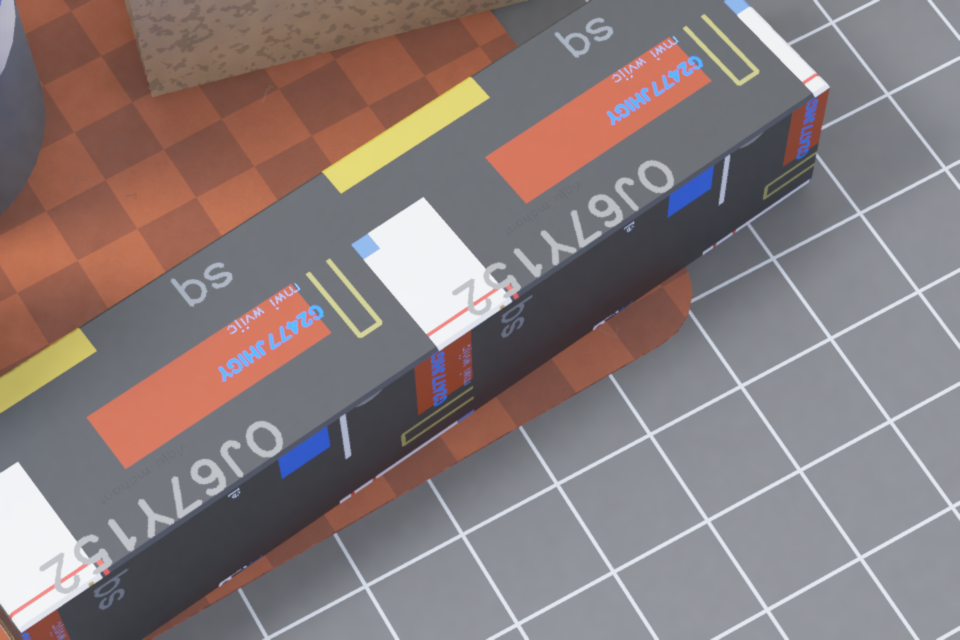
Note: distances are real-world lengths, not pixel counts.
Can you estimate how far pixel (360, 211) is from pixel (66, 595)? 10.1cm
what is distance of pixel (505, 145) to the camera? 52.7cm
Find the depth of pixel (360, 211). 52.0cm
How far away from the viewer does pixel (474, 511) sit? 53.3cm
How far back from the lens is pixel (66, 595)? 48.1cm
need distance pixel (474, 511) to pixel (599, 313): 5.2cm
